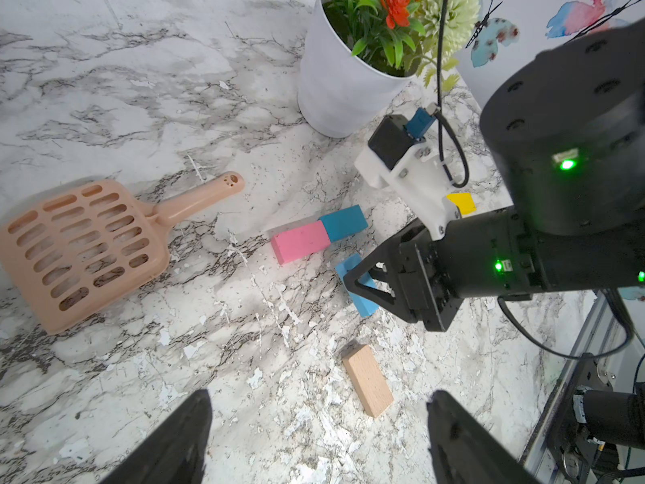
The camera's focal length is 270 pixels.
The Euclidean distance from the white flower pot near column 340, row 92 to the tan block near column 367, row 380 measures 284mm.
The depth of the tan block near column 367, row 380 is 273mm.
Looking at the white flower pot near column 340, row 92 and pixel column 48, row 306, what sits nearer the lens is pixel column 48, row 306.
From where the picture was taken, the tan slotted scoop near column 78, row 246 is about 201mm away.
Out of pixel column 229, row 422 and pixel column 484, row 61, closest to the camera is pixel column 229, row 422.
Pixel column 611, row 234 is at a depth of 123mm.
